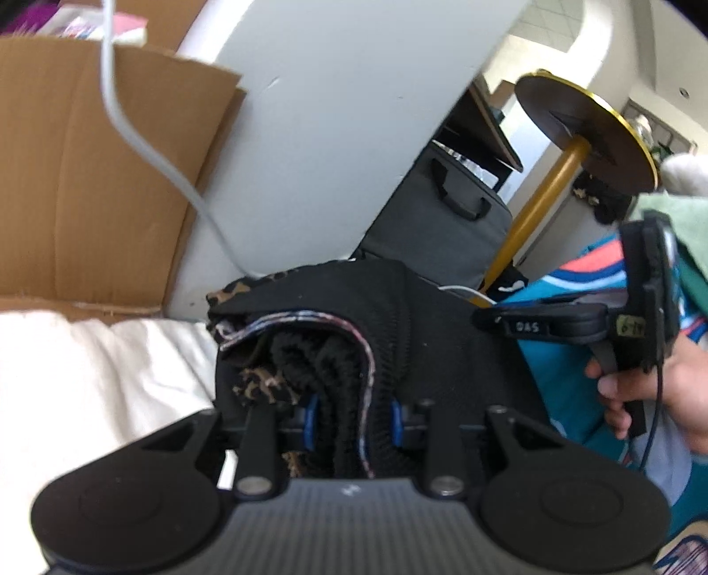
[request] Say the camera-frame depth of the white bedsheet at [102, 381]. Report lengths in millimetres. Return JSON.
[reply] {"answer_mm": 164}
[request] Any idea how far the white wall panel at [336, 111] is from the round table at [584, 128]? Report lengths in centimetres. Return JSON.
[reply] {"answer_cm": 90.4}
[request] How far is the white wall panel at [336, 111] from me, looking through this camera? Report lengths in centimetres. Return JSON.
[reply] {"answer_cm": 24.5}
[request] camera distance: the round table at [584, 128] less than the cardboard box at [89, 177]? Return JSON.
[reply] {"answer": false}
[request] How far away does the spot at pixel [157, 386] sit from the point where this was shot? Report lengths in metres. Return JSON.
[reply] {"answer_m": 0.202}
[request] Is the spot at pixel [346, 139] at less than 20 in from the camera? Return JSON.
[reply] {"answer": true}
